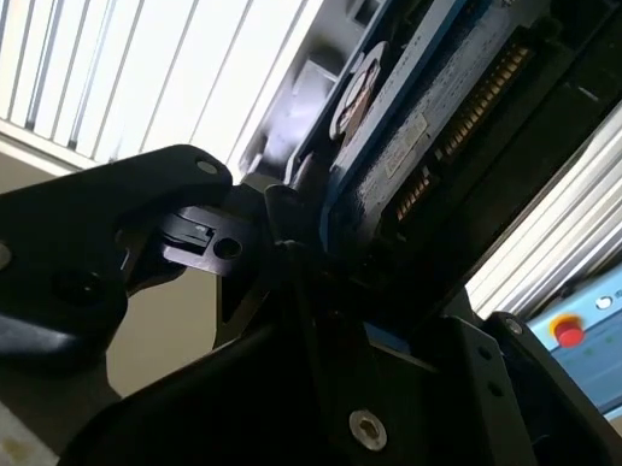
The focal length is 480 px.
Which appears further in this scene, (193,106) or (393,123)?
(193,106)

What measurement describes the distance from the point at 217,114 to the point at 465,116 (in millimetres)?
382

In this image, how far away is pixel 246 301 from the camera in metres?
0.105

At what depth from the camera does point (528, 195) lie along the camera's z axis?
3.60 inches

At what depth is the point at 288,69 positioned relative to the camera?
41.3 cm

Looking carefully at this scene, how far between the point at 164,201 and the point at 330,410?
53mm

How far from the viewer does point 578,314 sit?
1.673 ft

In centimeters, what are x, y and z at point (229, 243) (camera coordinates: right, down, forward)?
(-1.9, 0.2, 11.3)

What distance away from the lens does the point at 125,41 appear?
1.364 ft

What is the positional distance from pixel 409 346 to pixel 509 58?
0.066 meters

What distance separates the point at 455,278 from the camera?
0.338 feet

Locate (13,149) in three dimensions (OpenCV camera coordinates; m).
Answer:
(-0.293, -0.082, 0.480)

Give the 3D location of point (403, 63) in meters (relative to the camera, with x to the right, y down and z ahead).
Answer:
(0.024, -0.044, 0.122)

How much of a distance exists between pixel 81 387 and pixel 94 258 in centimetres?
1.9

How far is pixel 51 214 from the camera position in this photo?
79 millimetres

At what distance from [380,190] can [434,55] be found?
3.5 cm

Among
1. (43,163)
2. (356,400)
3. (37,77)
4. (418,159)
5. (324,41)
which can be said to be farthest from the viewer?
(43,163)

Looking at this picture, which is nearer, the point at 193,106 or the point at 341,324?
the point at 341,324

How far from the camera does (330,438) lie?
0.063m

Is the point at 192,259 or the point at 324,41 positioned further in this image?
the point at 324,41

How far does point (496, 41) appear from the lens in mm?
89

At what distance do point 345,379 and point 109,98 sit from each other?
1.455 ft

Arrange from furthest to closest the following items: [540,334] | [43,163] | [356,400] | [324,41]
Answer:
[540,334] > [43,163] > [324,41] > [356,400]
